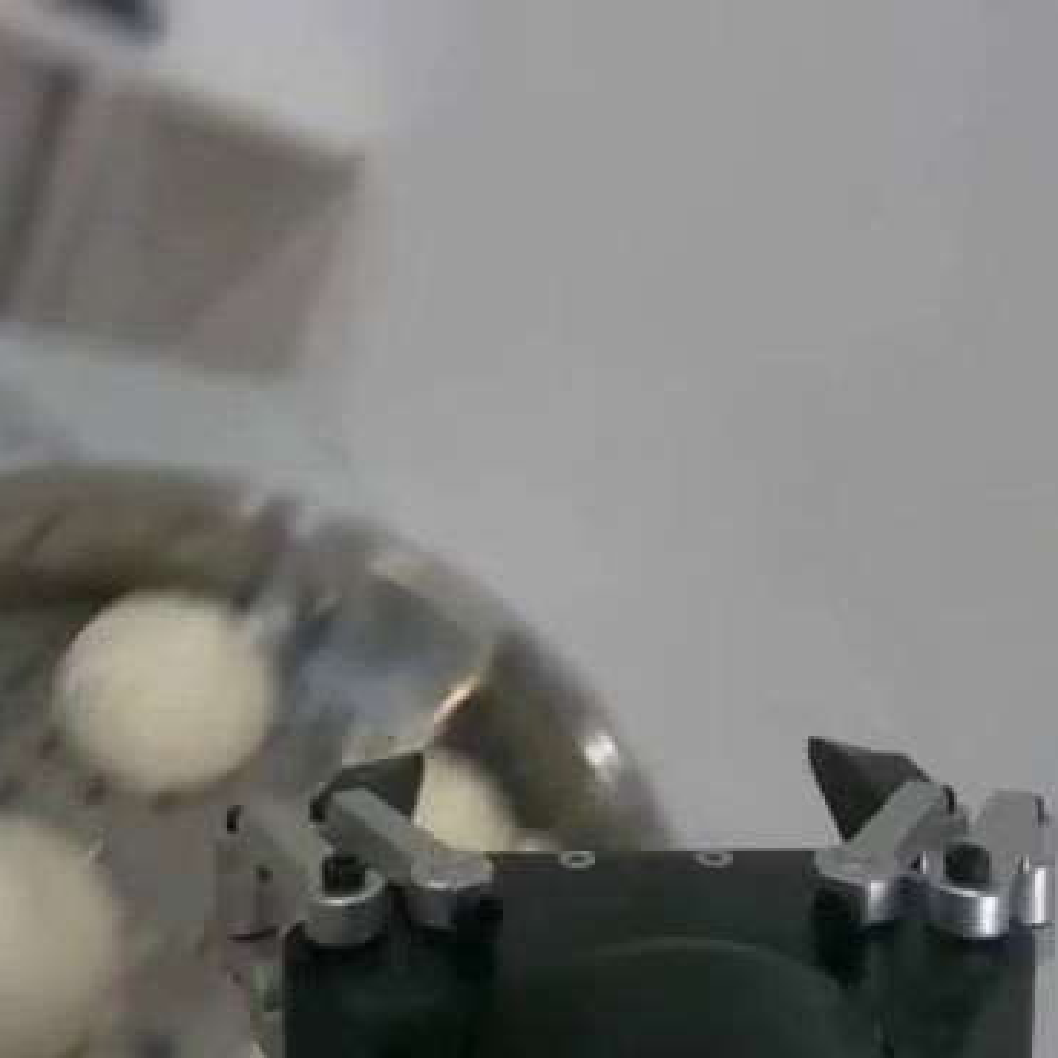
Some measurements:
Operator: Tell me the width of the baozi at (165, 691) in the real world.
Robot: 7.4cm
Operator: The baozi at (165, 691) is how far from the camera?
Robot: 33.9cm
